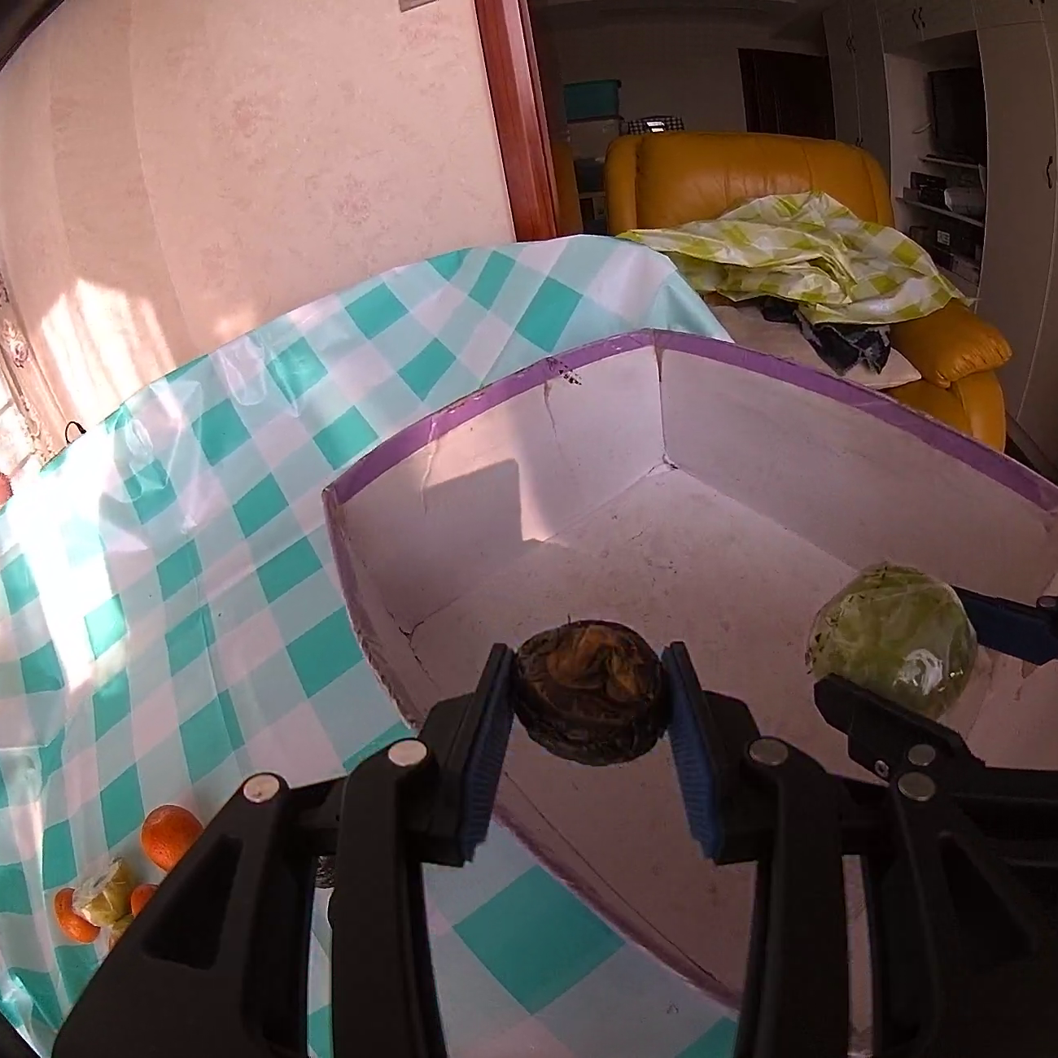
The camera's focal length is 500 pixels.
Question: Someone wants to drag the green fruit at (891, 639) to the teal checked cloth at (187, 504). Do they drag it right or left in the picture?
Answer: left

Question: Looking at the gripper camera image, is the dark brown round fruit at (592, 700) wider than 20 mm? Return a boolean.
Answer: true

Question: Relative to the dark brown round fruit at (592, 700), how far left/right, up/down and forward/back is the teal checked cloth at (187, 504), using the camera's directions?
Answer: left 433 mm, up 67 mm and forward 306 mm

